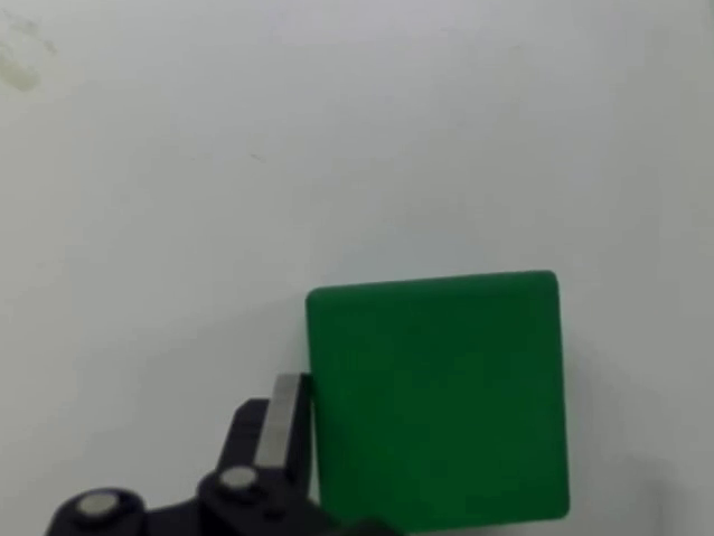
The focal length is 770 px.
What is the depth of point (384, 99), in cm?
19.6
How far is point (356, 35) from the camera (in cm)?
19.5
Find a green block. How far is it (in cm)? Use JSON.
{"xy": [438, 377], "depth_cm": 15.9}
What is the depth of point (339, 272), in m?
0.20
